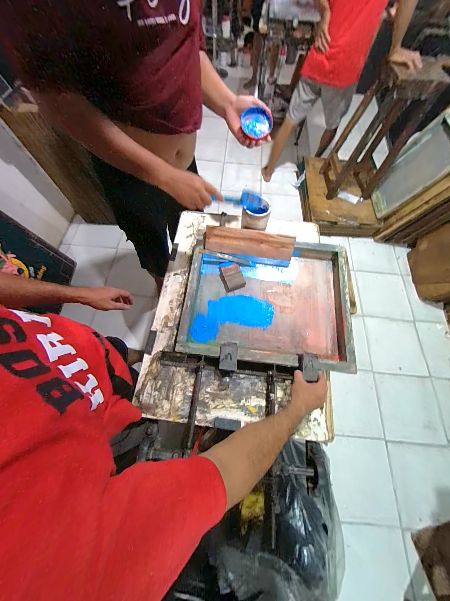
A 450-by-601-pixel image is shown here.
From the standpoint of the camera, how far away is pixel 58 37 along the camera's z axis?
944 millimetres

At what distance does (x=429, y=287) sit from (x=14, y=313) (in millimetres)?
2292

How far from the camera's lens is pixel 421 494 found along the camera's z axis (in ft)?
3.758

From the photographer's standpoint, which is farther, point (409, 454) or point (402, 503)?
point (409, 454)

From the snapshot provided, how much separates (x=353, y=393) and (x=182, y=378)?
1.269m

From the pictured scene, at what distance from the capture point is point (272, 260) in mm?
745

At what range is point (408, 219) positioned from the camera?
1546 mm

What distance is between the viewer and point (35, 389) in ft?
0.734

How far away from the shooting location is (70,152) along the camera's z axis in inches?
50.08

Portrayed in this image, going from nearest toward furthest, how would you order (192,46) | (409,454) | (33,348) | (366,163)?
(33,348) < (192,46) < (409,454) < (366,163)

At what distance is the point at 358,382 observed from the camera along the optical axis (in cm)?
134.5

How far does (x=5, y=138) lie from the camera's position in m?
1.214

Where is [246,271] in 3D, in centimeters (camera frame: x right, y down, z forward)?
(8.1, -11.1, 74.8)

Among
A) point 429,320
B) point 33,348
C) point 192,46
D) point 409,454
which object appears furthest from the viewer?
point 429,320

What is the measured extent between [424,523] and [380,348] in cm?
92.3

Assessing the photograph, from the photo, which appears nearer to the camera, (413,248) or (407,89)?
(407,89)

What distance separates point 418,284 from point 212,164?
227.1cm

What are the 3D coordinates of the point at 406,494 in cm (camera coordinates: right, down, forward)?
(106.8, 113.8, 116.1)

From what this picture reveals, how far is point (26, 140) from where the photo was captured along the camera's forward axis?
3.980ft

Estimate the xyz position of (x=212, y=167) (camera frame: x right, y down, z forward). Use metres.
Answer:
(-0.142, -1.465, 2.178)

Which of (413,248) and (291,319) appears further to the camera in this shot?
(413,248)

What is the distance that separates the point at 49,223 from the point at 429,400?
10.102 ft

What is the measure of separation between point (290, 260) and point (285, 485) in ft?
3.013
